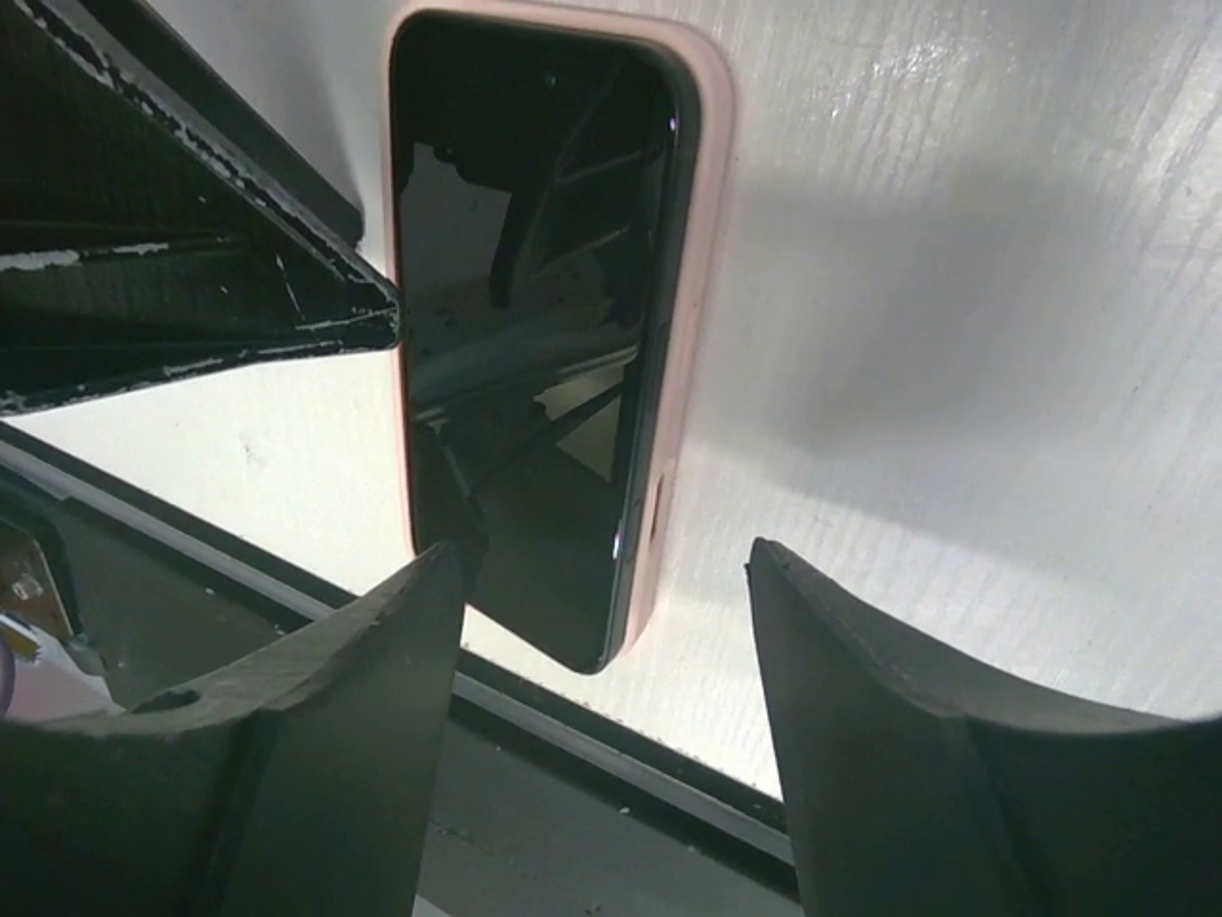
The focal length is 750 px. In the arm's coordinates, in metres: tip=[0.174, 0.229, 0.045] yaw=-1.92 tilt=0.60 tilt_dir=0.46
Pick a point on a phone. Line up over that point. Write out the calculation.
Phone: pixel (558, 138)
Going straight down, the gripper lands at: (664, 490)
Gap right in the image ≈ -0.022 m
Gap up in the image ≈ 0.075 m
Image right, in the arm's axes = (cos(yaw), sin(yaw)) = (cos(-1.92), sin(-1.92)) = (-0.342, -0.940)
Image up, in the arm's axes = (-sin(yaw), cos(yaw)) = (0.940, -0.342)
Move = gap right × image right + gap up × image up = -0.022 × (-0.342, -0.940) + 0.075 × (0.940, -0.342) = (0.078, -0.005) m
New position = tip + move = (0.174, 0.229) + (0.078, -0.005) = (0.252, 0.224) m
Distance to move = √(0.078² + (-0.005)²) = 0.078 m
Already lined up (within 0.02 m)? 0.078 ≥ 0.02, so no
